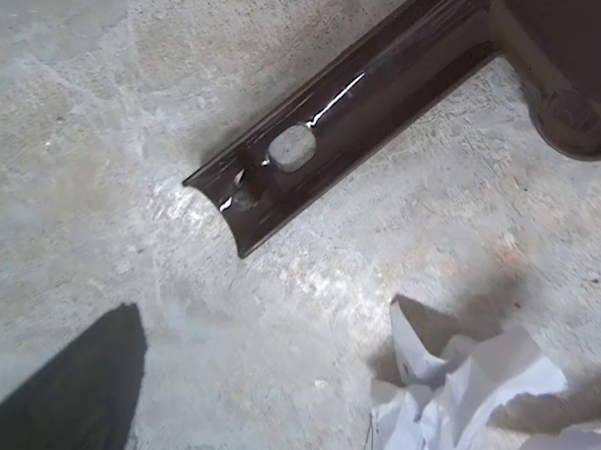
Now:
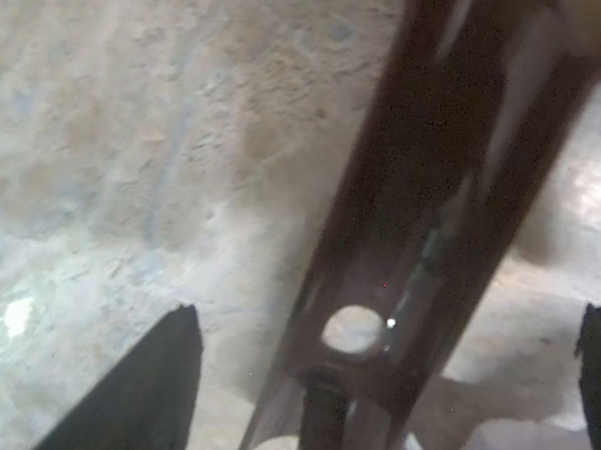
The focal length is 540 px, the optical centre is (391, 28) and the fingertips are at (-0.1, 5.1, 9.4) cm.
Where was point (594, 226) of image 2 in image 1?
[556, 235]
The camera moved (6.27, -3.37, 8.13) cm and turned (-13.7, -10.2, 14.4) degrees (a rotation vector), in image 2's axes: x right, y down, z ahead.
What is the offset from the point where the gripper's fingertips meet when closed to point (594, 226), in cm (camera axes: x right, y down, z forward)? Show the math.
Match in image 1: (556, 235)
Lens distortion: small
With the camera's turn undone = (556, 235) rotated by (13.7, 10.2, -14.4) degrees = (688, 48)
Disparity in y = 48 - 226 = -178 px
Pixels from centre = 48 - 28 = 20 px
Depth = (focal length * move down - pixels from centre * move ahead) / disparity = (540 * (-3.37) - 20 * 8.13) / (-178) = (-1819.8 - 162.6) / (-178) = -1982.4 / (-178) = 11.1 cm
Right of the camera ≈ 4.2 cm
Down from the camera ≈ 3.8 cm
From the fingertips = (right, down, depth) - fingertips = (4.2, 3.8, 11.1) - (-0.1, 5.1, 9.4) = (4.3, -1.3, 1.7) cm
Between the fingers? no
